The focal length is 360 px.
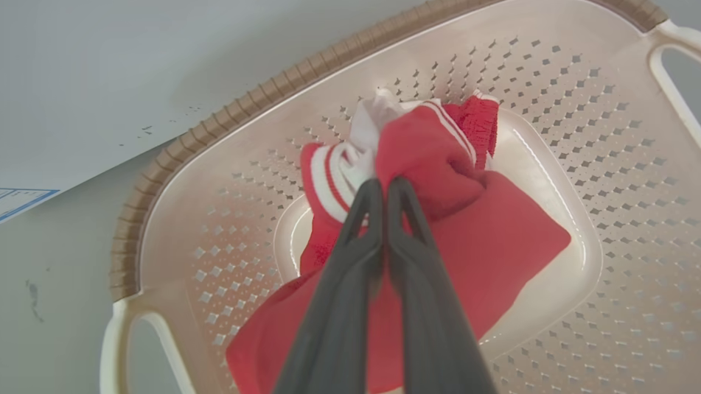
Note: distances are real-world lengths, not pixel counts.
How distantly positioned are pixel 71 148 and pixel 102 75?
0.10m

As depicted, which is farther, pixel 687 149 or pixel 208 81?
pixel 208 81

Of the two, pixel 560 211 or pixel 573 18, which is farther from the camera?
pixel 560 211

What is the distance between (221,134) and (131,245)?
67 millimetres

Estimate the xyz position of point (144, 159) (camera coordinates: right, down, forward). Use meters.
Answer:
(-0.192, -0.036, 0.360)

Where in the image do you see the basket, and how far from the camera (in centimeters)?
(662, 295), 21.6 centimeters

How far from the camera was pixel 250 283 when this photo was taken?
0.25 metres

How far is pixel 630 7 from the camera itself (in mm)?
161

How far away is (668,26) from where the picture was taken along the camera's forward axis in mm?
155

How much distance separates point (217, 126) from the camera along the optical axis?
0.19 m

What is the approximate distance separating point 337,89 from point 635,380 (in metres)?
0.24

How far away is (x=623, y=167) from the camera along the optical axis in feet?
0.75

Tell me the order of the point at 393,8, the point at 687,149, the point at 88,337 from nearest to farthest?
the point at 687,149 < the point at 393,8 < the point at 88,337

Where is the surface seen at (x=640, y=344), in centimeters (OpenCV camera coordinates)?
(18.2, 9.4, 21.3)

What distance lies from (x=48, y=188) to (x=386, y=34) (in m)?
0.33

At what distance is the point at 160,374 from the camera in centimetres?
35.1

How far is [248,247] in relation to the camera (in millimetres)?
257

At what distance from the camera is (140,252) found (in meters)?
0.19
